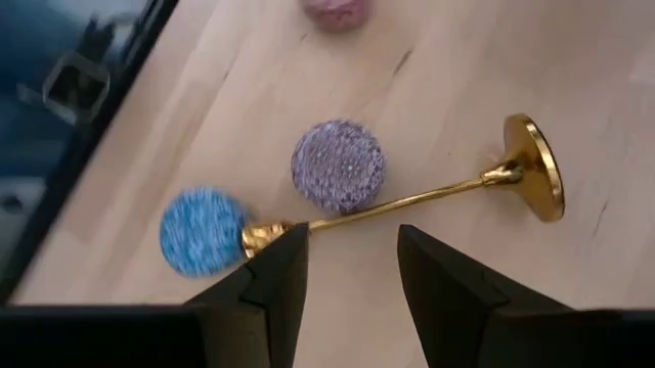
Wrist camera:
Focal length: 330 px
### Point x=531, y=128 closer than point x=132, y=245? True or false?
true

### Need depth of point x=294, y=18 from the camera. Measure in centimetres.
29.0 centimetres

### What's the distance to point x=623, y=134 from the camera position, in centimetres?
21.7 centimetres

### How much extra distance from the camera does point x=499, y=193 have compared with point x=299, y=294, in centimetres?
14.1 centimetres

### distance from camera to point x=166, y=222, in centimetres?
23.8 centimetres

### Calculate the distance from point x=294, y=18 to point x=531, y=128. Measure in centimetres.
21.2 centimetres

### How far apart are point x=166, y=222 and point x=132, y=245 in real space, point to point, in centimetres?
8.1 centimetres

